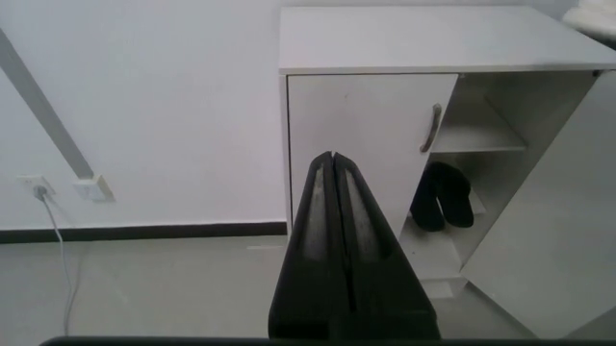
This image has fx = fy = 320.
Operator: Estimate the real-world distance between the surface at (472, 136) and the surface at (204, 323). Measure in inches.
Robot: Roughly 30.3 inches.
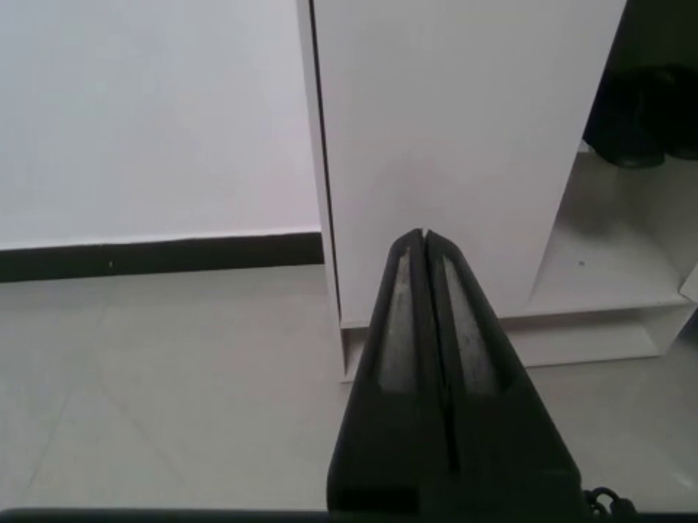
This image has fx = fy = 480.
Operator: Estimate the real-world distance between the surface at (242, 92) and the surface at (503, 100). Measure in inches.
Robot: Roughly 14.0 inches.
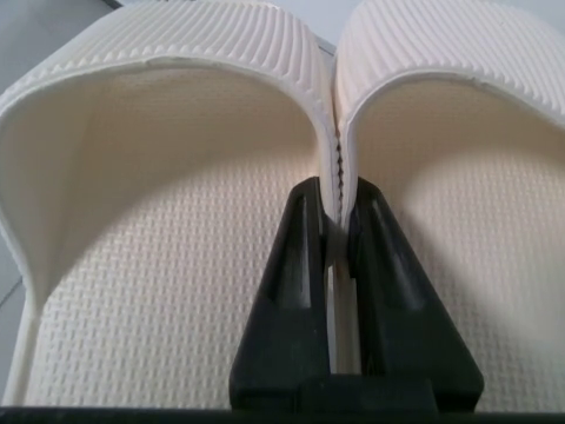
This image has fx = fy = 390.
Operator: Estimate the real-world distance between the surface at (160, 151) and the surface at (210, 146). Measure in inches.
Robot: Roughly 1.0 inches.
